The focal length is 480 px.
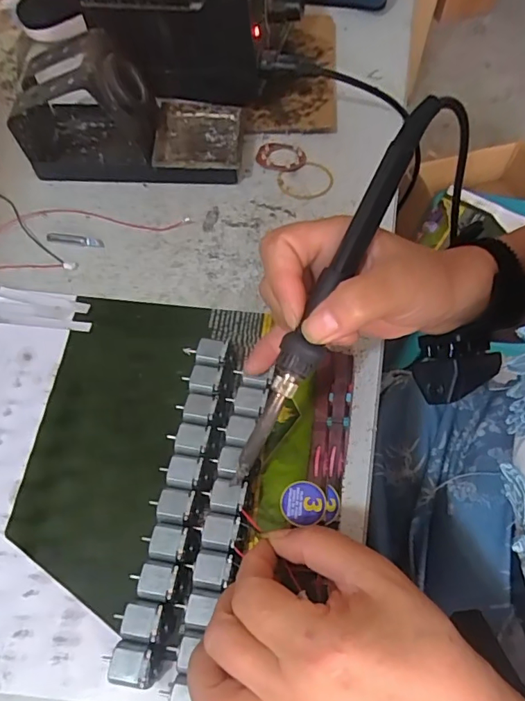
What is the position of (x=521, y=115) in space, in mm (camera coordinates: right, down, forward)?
(835, -733, 1642)

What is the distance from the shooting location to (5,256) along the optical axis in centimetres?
37.4

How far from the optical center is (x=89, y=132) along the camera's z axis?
44.1 centimetres

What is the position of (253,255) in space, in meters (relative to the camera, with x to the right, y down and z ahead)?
(-0.006, -0.066, 0.369)

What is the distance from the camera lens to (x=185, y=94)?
0.448m

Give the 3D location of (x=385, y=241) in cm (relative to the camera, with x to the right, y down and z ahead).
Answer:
(6.2, -5.2, 24.8)

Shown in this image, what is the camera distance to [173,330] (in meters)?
0.334

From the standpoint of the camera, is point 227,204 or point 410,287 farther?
point 227,204

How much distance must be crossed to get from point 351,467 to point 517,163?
148.5 cm

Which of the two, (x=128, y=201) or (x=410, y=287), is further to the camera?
(x=128, y=201)

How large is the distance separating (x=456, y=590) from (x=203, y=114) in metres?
0.421

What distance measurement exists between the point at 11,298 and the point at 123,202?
11.5 cm

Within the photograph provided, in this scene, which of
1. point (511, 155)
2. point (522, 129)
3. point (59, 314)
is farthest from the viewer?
point (522, 129)

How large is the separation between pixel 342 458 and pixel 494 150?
4.684 feet

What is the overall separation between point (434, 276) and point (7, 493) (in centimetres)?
26.3

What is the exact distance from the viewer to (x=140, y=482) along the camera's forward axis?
27.8 cm

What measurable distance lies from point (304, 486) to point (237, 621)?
95mm

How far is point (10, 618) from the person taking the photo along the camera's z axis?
23.8 centimetres

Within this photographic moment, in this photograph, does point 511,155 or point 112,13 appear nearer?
point 112,13

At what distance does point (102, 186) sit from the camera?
0.411 meters

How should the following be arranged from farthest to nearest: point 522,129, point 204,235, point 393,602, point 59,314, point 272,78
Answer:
point 522,129 > point 272,78 > point 204,235 > point 59,314 > point 393,602

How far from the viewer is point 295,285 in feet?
0.794

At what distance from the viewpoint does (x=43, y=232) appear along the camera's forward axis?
1.255 ft
